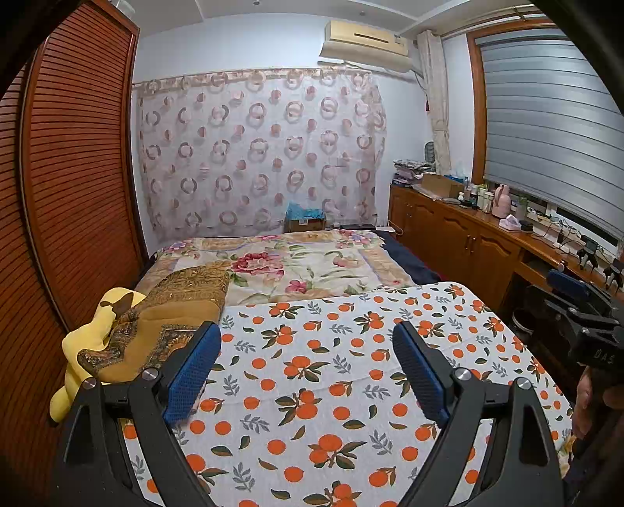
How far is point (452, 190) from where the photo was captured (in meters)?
1.54

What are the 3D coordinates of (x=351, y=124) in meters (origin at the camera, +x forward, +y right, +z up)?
(1.871, 0.424, 1.240)

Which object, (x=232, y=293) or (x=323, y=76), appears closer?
(x=232, y=293)

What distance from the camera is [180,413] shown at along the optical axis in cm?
6.9

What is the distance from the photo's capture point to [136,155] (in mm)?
1619

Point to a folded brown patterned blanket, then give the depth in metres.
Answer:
[172,312], 0.347 metres

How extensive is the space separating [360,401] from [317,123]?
6.861 ft

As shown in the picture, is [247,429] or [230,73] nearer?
[247,429]

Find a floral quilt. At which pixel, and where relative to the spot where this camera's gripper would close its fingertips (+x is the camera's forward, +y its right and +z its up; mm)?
(304, 265), offset (1024, 1, 21)

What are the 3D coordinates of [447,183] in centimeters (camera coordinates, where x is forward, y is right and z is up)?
(155.1, 110.2, 60.9)

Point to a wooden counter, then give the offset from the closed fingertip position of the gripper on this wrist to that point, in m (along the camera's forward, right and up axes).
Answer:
[488,242], offset (1.026, 1.122, 0.160)

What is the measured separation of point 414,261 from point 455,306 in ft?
2.71

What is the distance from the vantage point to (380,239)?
145.5 cm

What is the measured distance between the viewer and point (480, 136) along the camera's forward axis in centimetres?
136.8

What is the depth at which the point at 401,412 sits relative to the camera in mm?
248

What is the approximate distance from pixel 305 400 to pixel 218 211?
2.00m

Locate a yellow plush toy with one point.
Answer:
(82,343)

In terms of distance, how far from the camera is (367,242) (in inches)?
55.51

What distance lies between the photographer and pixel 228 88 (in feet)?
5.12

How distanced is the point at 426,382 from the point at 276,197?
2.10 m

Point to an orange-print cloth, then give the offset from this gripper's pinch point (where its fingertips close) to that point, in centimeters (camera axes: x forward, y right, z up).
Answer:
[332,374], offset (17.9, 3.9, -12.2)

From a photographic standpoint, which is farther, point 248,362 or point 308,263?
point 308,263
